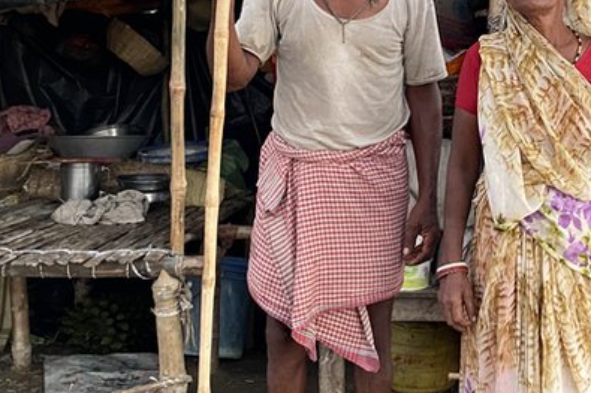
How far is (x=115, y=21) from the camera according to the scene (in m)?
5.15

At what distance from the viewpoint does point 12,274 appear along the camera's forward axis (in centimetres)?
391

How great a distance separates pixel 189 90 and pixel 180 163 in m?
1.68

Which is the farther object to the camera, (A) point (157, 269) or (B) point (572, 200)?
(A) point (157, 269)

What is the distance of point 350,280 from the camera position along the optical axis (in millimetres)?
2761

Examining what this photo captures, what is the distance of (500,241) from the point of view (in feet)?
7.93

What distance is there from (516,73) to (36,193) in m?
3.32

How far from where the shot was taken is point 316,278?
2.75 meters

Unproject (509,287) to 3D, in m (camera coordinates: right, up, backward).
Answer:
(0.56, -0.24, -2.40)

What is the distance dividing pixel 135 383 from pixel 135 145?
4.00 ft

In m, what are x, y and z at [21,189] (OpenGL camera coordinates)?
(-1.37, 0.05, -5.02)

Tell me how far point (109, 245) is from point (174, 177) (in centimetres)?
52

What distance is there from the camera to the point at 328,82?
2.67 m

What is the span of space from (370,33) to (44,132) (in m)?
3.02

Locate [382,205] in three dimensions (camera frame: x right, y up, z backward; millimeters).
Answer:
(260, -27, -2770)

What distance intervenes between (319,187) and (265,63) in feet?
1.31

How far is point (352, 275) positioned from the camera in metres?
2.76

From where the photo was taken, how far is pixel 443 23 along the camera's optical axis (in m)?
4.11

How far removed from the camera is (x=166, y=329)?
3.75 m

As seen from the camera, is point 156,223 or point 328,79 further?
point 156,223

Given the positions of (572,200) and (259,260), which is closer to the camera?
(572,200)

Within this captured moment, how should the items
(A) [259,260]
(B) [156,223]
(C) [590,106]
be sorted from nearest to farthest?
(C) [590,106]
(A) [259,260]
(B) [156,223]

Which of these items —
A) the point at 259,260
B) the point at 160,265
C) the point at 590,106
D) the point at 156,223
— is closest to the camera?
the point at 590,106
